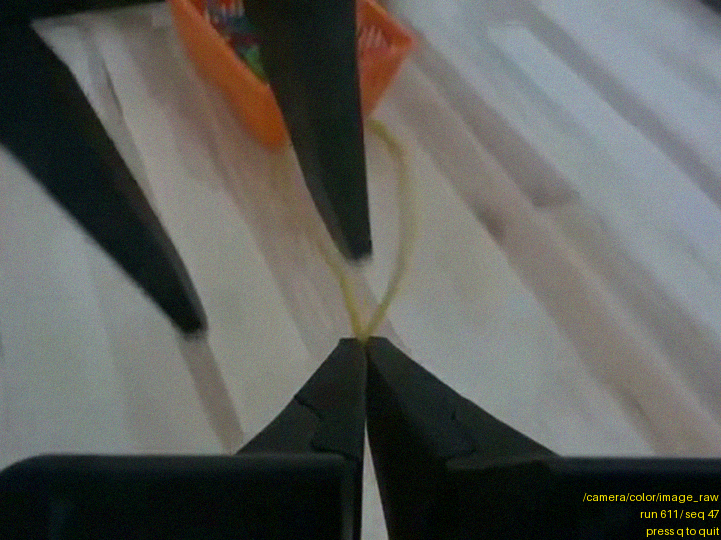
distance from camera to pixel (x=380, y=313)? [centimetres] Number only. 25.9
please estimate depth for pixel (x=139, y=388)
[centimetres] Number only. 21.4
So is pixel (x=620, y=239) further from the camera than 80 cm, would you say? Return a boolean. False
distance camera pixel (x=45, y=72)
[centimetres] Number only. 7.7
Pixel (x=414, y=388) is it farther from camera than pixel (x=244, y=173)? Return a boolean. False
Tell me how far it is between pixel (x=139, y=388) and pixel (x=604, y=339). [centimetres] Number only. 24.3
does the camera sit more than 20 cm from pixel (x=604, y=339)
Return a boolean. True
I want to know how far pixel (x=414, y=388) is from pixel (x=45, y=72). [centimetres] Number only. 8.0
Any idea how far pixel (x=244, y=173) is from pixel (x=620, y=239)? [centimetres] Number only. 24.1
